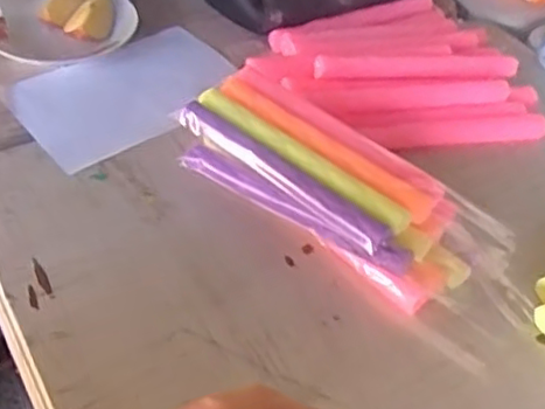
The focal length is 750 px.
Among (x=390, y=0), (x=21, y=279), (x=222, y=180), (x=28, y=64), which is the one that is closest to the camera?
(x=21, y=279)

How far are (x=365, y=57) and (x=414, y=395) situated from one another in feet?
1.09

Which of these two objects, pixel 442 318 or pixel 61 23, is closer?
pixel 442 318

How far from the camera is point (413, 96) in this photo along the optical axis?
0.67m

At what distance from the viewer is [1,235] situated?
548mm

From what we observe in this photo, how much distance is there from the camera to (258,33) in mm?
745

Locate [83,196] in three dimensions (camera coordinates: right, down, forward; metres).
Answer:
(-0.149, -0.006, 0.583)

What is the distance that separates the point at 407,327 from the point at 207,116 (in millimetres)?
225

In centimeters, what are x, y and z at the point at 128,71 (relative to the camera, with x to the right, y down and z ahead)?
(-13.5, -12.5, 69.8)

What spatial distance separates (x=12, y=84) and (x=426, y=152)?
0.37 meters

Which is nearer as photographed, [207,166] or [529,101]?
[207,166]

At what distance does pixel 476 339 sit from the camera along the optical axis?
52.0 centimetres

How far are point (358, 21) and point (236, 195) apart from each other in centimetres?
26.9

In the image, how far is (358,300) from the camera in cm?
52.8

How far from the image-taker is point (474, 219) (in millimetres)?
557

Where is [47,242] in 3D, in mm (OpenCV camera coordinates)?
(-167, 28, 548)

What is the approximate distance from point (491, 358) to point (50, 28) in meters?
0.49

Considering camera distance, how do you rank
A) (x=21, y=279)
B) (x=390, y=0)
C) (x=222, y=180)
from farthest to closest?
(x=390, y=0) > (x=222, y=180) > (x=21, y=279)

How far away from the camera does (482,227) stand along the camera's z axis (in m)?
0.56

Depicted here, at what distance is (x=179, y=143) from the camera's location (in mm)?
616

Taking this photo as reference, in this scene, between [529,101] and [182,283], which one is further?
[529,101]

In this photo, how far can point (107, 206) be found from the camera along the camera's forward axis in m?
0.58

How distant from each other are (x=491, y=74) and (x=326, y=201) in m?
0.27
